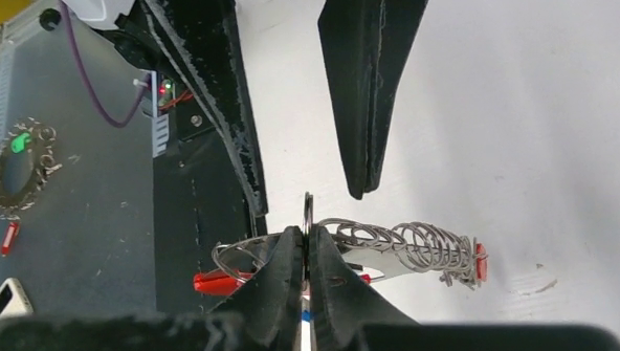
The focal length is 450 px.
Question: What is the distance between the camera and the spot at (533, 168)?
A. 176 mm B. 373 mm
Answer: B. 373 mm

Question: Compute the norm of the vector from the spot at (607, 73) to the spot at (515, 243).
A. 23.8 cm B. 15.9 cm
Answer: B. 15.9 cm

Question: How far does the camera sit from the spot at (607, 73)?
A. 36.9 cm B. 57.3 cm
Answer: A. 36.9 cm

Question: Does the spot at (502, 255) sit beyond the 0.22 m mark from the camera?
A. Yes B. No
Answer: A. Yes

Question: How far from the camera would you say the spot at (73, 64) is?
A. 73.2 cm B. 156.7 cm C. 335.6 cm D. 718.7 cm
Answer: A. 73.2 cm

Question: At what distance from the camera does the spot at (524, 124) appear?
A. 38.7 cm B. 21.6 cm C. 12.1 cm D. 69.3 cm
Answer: A. 38.7 cm

